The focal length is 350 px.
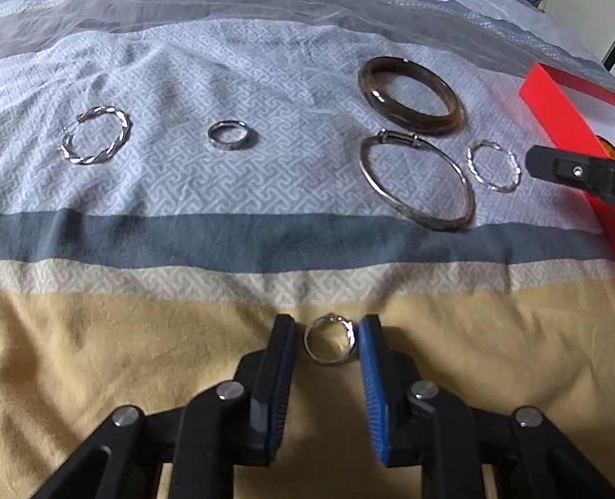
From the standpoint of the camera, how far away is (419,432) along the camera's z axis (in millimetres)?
69

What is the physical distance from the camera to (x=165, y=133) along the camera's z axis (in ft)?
0.507

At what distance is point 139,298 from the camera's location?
4.48 inches

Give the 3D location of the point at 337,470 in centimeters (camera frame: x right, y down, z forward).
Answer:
(0.8, 7.0, 9.3)

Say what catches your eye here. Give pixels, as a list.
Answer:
- small band ring [231,133]
- small silver ring [333,321]

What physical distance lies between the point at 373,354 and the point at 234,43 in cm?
21.8

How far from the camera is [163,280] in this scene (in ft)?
0.391

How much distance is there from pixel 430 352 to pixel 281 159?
105mm

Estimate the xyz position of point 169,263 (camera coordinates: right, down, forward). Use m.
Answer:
(-0.052, 0.006, 0.123)

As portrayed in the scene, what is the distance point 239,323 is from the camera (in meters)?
0.115

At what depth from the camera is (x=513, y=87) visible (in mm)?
257

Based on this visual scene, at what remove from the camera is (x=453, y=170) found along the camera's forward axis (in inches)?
7.16

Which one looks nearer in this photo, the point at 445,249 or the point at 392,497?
the point at 392,497

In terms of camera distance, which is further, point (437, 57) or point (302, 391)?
point (437, 57)

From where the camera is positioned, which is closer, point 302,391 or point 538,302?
point 302,391

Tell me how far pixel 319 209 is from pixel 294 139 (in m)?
0.044

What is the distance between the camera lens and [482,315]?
0.436 ft

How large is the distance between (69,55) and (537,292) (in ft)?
1.122
